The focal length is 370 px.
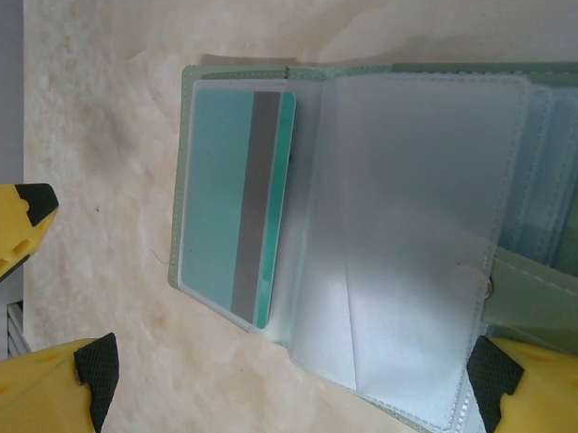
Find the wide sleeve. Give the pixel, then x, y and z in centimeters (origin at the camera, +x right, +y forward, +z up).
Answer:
(412, 233), at (3.2, 9.6, -0.4)

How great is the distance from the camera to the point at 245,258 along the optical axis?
141 millimetres

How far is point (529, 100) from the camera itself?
0.077 m

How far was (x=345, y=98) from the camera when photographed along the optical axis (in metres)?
0.105

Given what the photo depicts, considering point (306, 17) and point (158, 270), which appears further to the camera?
point (158, 270)

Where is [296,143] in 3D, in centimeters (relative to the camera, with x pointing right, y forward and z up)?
(0.2, 12.2, 2.4)

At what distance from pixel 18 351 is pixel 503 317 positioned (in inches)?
22.27

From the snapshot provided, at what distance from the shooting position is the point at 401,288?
10.0 centimetres

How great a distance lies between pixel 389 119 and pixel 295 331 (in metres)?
0.077

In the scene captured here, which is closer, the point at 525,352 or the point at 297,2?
the point at 525,352

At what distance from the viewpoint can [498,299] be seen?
0.085 m

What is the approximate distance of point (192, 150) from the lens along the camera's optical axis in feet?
0.512

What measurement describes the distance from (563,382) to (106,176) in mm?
254

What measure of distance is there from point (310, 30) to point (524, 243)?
0.095 metres

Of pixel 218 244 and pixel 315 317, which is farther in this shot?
pixel 218 244

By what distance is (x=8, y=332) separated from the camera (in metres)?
0.489

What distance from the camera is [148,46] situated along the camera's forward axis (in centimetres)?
19.6

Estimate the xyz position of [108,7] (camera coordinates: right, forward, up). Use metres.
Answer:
(-0.109, 0.222, 0.126)
